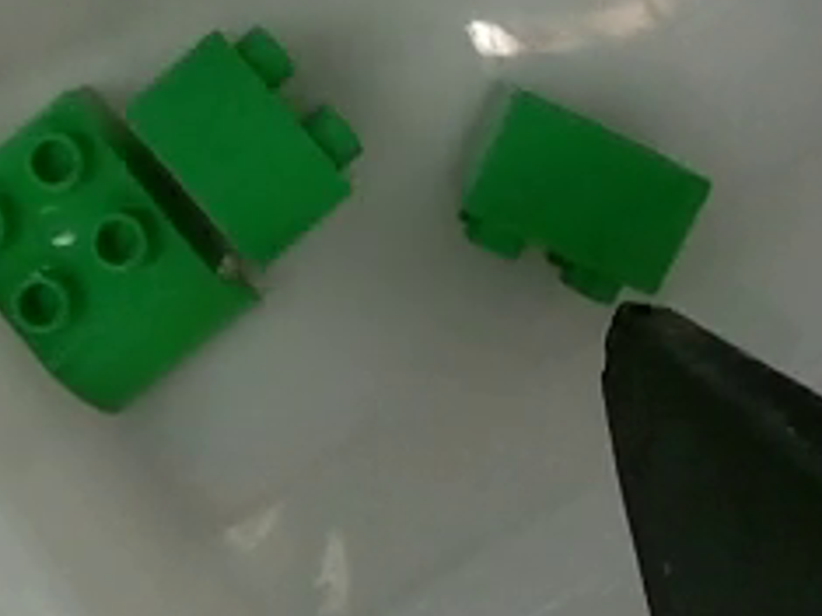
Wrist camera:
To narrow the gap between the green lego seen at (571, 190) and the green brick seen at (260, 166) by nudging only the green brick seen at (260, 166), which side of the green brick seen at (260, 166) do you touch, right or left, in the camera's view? Left
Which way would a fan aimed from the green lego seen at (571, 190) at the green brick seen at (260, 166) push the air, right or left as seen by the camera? Left
